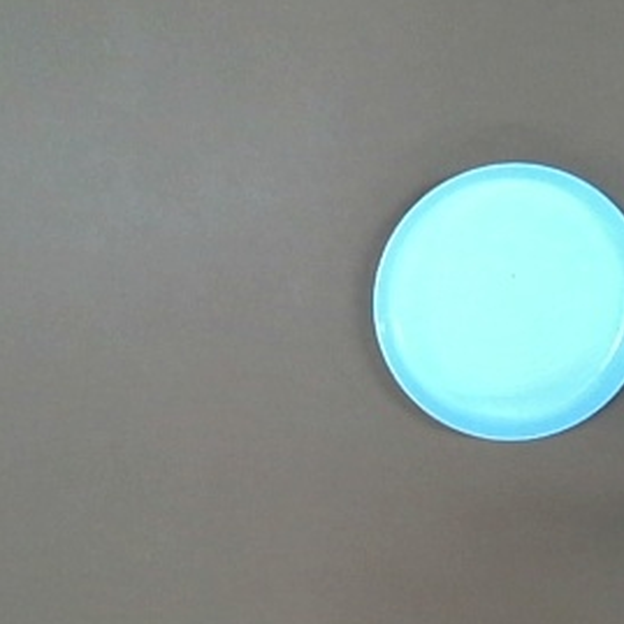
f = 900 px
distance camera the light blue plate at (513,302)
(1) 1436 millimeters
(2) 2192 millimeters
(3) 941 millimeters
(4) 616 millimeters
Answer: (4)
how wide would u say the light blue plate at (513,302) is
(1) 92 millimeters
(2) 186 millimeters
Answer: (2)
